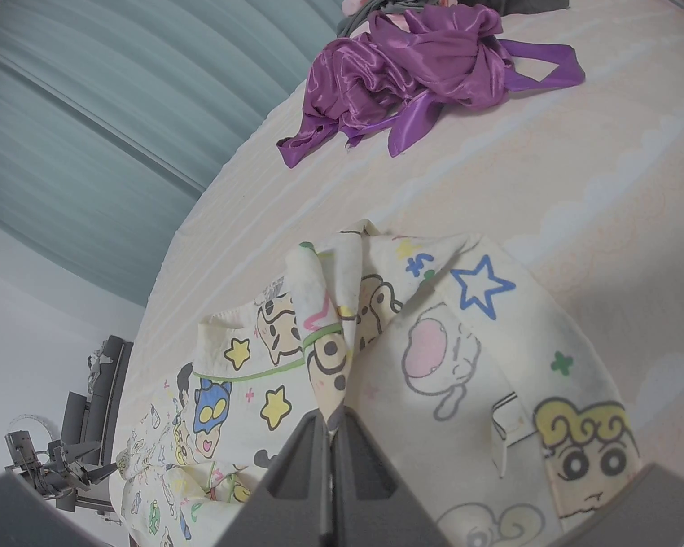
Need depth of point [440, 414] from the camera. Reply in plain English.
0.081 m from the camera.

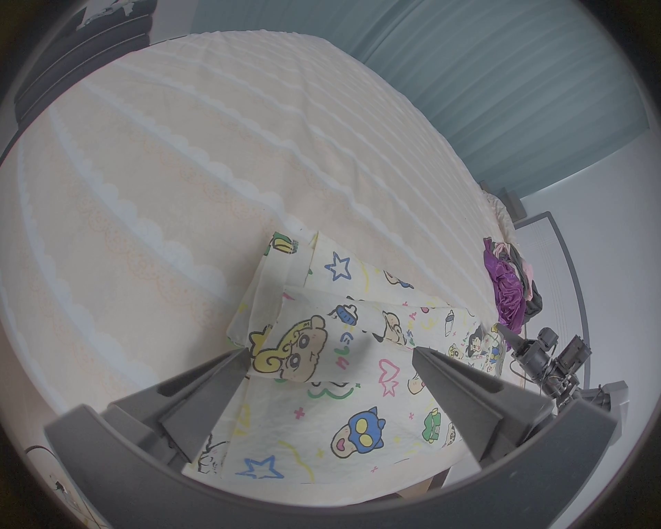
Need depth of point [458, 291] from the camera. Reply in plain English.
0.288 m from the camera.

